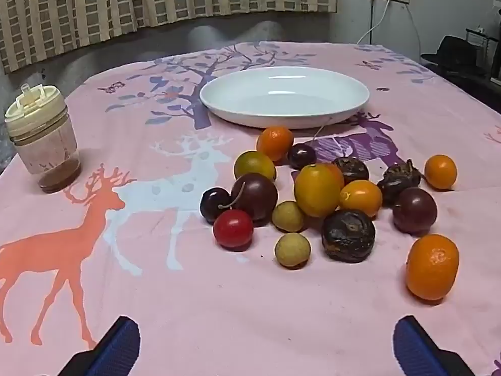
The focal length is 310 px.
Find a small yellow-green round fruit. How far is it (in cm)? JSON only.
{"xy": [294, 248], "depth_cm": 22.2}
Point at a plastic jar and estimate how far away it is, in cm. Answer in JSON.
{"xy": [38, 121], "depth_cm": 25.8}
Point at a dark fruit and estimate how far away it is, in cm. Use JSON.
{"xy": [347, 232], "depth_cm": 22.8}
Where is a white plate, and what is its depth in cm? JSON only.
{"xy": [296, 98], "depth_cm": 47.3}
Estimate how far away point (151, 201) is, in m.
0.293
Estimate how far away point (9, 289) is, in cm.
21.2
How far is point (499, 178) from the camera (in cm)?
31.0
